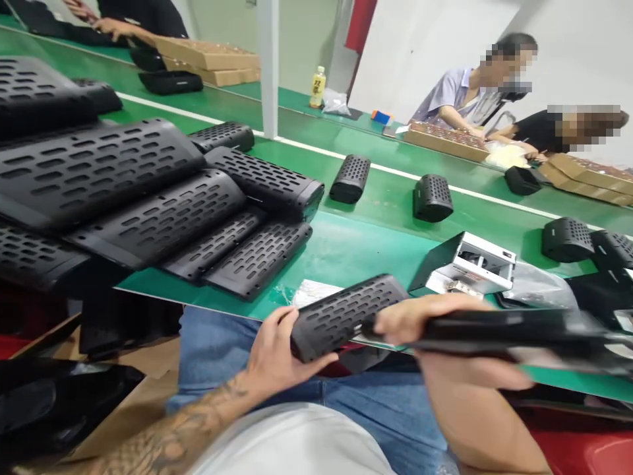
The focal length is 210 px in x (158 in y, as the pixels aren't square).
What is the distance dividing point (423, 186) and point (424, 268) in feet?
1.285

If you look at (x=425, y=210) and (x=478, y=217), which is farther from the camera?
(x=478, y=217)

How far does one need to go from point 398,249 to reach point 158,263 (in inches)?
20.77

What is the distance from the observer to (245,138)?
2.400 feet

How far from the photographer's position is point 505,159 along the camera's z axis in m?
1.075

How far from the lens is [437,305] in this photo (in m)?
0.150

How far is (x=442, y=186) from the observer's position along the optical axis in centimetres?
66.0

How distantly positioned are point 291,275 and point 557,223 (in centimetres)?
104.2

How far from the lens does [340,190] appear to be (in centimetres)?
61.4

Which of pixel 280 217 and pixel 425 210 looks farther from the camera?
pixel 425 210

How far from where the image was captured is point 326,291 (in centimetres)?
45.4

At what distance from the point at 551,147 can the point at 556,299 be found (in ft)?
4.222

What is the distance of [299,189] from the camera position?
381 mm

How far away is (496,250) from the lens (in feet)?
1.341

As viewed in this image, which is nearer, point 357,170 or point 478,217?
point 357,170

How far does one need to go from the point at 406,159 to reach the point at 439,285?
1250mm

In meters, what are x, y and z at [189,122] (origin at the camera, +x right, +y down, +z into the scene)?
(-0.459, -0.558, 0.833)

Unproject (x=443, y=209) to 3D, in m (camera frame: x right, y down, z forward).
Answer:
(0.401, -0.115, 0.616)

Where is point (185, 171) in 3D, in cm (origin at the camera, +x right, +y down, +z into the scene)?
(-19.7, -13.4, 34.7)

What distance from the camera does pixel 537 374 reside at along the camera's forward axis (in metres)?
0.095

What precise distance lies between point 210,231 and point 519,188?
130.8 centimetres
